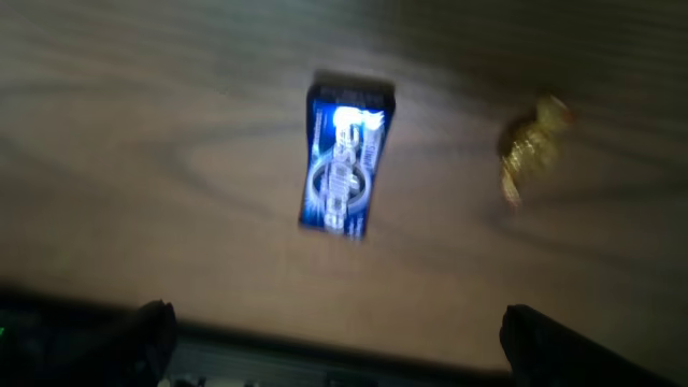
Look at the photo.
**what is distance of the blue candy @ 344,161 to the camera
Use meters.**
0.167 m

**what's the real distance the blue candy @ 344,161 to the spot at pixel 443,239
Use meters.**
0.094 m

**Which object, the gold candy @ 533,149 or the spot at pixel 380,371, has more distance to the camera?**
The spot at pixel 380,371

**Which object lies further away from the lens, the spot at pixel 347,204 or the spot at pixel 30,362?**
The spot at pixel 30,362

